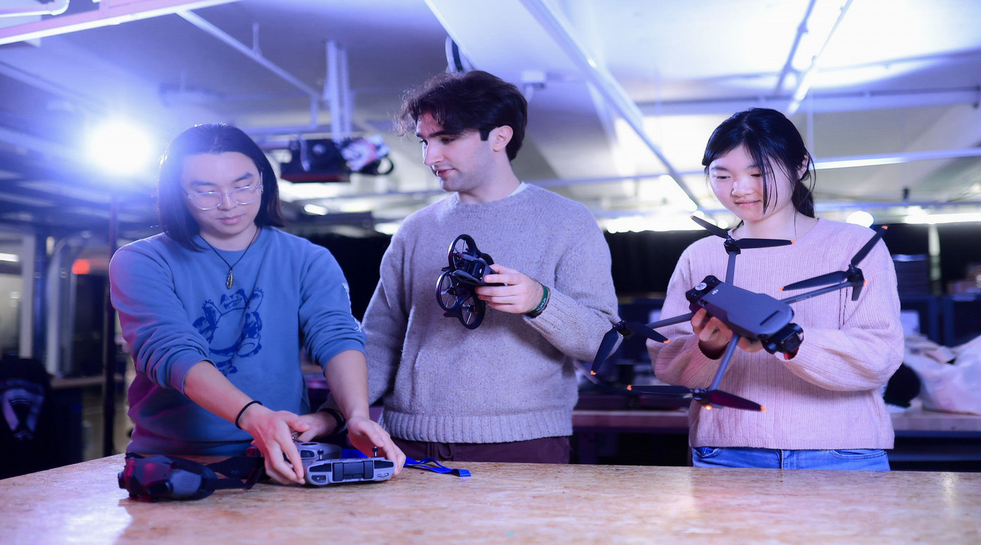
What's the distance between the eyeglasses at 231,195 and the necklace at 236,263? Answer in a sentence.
The necklace at 236,263 lies at a distance from the eyeglasses at 231,195 of about 13 cm.
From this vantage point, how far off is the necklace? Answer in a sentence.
The distance between the lens and the necklace is 191 cm.
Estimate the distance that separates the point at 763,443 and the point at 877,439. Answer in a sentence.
The distance separating the point at 763,443 and the point at 877,439 is roughly 20 cm.
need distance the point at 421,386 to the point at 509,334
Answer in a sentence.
The estimated distance from the point at 509,334 to the point at 421,386 is 20 cm.
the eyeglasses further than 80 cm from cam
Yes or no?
yes
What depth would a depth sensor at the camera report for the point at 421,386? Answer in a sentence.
The point at 421,386 has a depth from the camera of 198 cm.
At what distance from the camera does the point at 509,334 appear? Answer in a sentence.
The distance from the camera to the point at 509,334 is 199 cm.
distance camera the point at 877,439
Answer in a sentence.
The estimated depth of the point at 877,439 from the camera is 179 cm.
